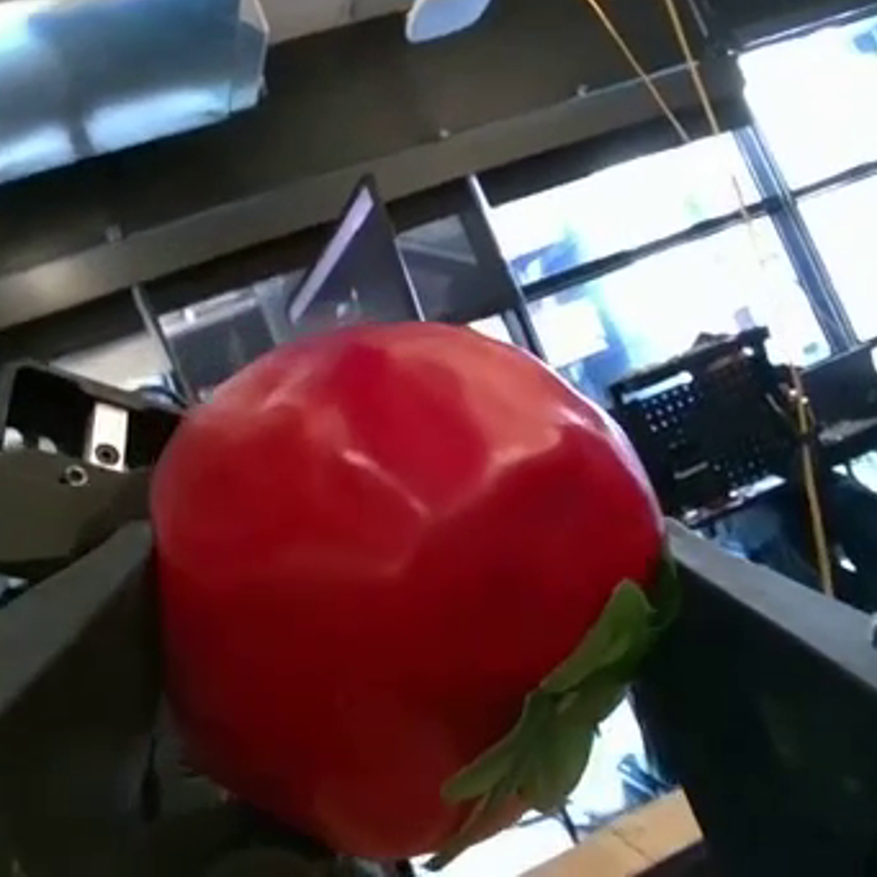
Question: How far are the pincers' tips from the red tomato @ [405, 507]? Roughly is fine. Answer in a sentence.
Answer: Right now, the red tomato @ [405, 507] is 0.03 m from the gripper tips.

